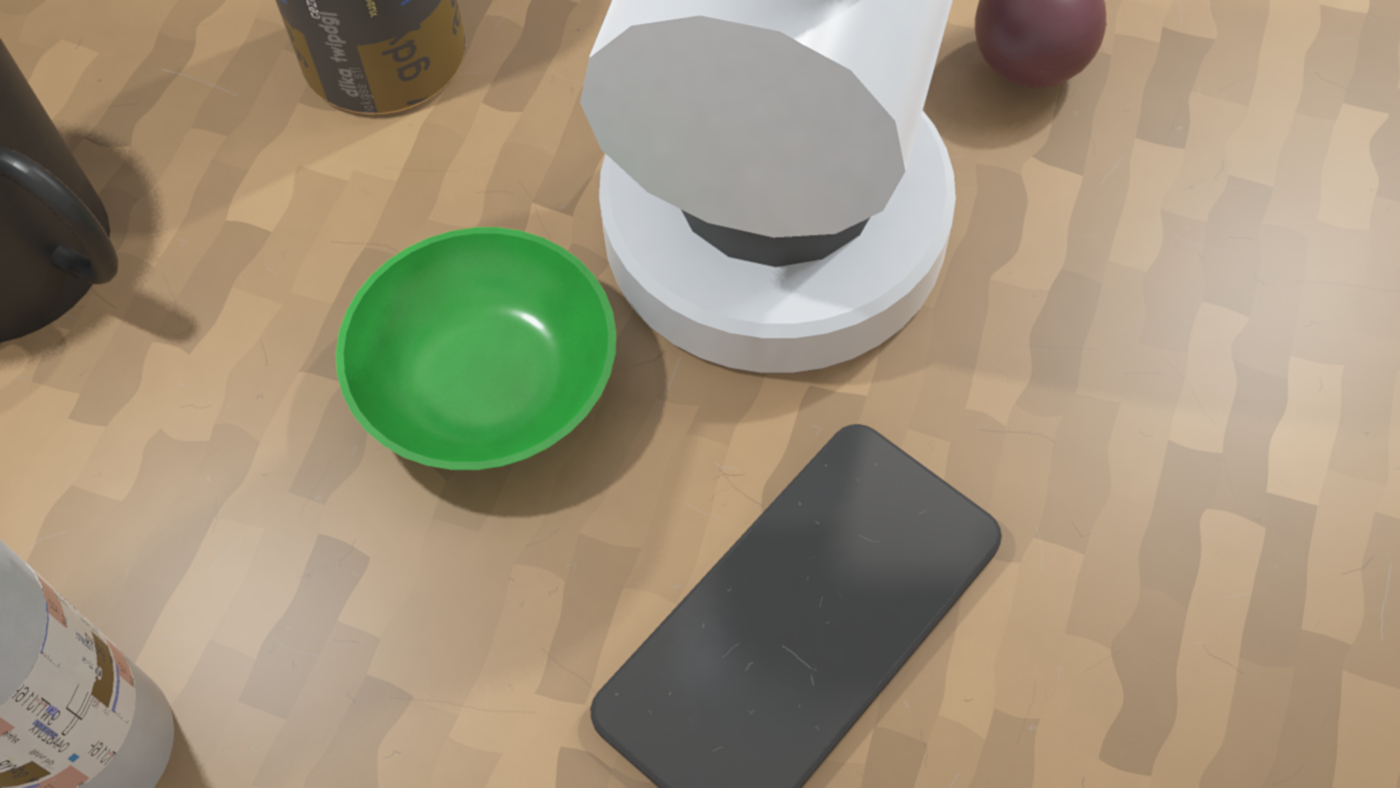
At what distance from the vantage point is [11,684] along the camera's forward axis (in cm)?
42.7

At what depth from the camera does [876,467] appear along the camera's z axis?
0.58 metres

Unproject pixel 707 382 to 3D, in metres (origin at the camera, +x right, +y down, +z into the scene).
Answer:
(0.003, -0.005, 0.605)

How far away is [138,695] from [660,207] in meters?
0.26

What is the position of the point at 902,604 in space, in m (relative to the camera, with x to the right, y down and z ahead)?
(0.073, 0.076, 0.551)

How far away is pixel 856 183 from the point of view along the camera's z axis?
49.8 centimetres

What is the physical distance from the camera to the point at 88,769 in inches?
19.23

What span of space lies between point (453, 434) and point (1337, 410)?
0.34 m

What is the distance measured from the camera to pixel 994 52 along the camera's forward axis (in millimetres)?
645

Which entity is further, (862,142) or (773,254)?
(773,254)

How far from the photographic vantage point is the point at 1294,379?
601 mm

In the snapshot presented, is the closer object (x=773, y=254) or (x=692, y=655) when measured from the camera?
(x=692, y=655)

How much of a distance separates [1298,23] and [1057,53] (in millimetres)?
135

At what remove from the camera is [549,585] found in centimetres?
56.6

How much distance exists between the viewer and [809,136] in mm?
483

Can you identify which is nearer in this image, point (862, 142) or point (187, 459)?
point (862, 142)

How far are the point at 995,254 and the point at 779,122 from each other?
0.593 feet
